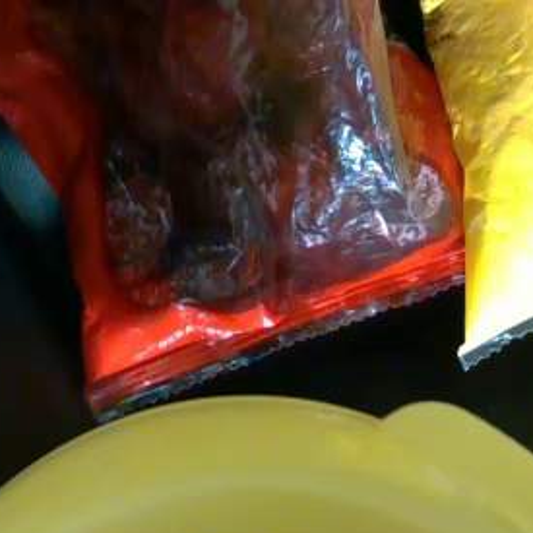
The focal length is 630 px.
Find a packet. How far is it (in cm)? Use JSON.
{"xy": [233, 132], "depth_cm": 10.5}
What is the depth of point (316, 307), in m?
0.135
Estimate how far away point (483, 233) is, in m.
0.111
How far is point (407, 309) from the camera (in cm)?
15.2
